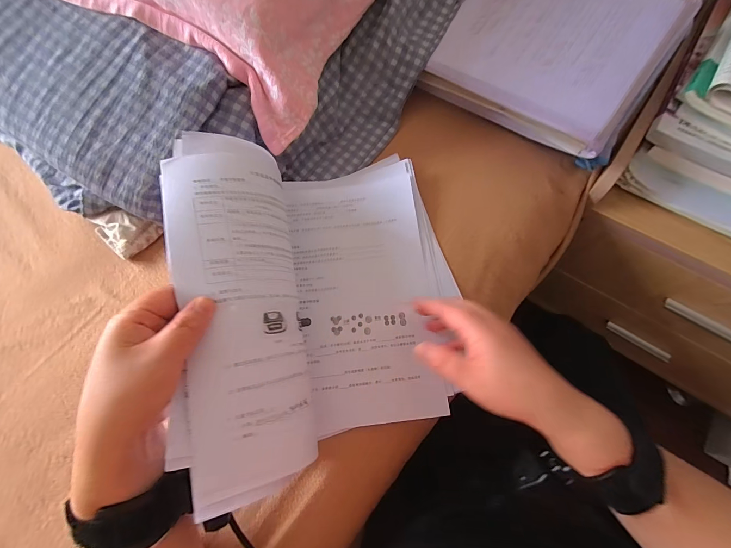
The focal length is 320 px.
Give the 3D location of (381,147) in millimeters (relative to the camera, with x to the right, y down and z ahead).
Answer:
(22, -171, 432)

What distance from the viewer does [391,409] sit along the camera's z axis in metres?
0.33

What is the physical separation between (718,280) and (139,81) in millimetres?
725

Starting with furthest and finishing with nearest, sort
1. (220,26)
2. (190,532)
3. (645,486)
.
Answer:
(220,26), (190,532), (645,486)

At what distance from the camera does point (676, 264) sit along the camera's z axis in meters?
0.43

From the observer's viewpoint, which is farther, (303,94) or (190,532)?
(303,94)

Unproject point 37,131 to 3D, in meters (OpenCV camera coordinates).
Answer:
(-0.350, -0.152, 0.341)

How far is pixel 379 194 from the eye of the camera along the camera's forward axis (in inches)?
15.34

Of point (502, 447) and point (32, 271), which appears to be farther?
point (32, 271)

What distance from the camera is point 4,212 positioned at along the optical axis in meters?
0.44

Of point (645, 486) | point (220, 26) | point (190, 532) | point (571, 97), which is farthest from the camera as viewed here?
point (571, 97)

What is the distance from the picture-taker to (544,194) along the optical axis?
0.41 m

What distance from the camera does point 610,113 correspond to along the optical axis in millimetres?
359

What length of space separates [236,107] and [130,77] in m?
0.11

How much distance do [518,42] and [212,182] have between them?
0.40 metres

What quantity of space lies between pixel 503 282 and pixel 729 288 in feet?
0.99

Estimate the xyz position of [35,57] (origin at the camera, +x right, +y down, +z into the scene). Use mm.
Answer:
(-349, -228, 338)

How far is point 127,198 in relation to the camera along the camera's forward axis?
1.157 ft

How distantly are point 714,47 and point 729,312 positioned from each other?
344mm

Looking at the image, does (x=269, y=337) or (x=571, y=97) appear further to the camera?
(x=571, y=97)

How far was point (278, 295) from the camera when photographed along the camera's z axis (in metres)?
0.28

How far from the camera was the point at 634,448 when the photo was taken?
22.9 centimetres

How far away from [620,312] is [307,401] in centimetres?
61.2
